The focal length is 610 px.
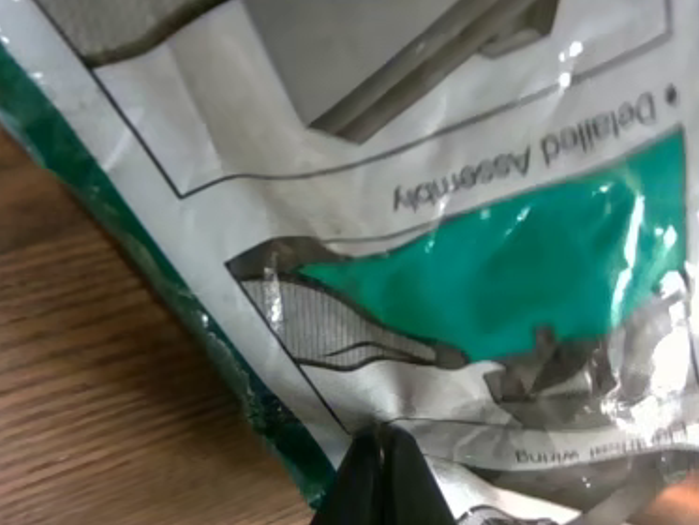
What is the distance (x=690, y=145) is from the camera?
82 millimetres

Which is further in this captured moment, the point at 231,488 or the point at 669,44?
the point at 231,488

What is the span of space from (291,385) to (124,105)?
0.135ft

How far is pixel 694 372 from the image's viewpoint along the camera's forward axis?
9.9cm

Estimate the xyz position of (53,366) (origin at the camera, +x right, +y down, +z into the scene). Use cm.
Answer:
(-3.6, 1.3, 7.7)

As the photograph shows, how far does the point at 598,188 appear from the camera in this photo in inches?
3.12

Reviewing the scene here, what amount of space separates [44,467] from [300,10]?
0.066 metres

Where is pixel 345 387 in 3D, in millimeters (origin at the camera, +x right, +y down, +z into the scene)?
(0, 17, 85)

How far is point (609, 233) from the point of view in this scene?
82mm

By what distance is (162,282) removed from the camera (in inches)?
2.95

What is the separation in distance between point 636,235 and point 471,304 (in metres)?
0.026

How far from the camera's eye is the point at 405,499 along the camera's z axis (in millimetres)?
73

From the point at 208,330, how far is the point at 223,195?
0.018 metres

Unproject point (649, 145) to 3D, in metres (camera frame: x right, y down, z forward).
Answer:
(0.040, -0.016, 0.079)

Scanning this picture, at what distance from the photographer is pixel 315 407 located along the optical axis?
8.6cm

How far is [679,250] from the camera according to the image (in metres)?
0.088

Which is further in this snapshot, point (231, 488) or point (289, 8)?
point (231, 488)

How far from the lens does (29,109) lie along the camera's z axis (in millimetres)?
63

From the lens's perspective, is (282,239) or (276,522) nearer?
(282,239)
